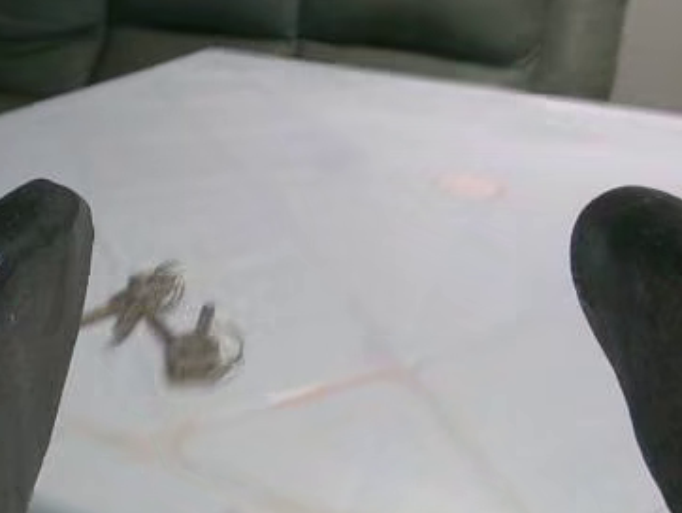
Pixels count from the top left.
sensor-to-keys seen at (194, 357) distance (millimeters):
316
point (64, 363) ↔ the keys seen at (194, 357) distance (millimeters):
227
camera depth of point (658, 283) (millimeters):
87
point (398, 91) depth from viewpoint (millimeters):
856
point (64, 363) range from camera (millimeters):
92
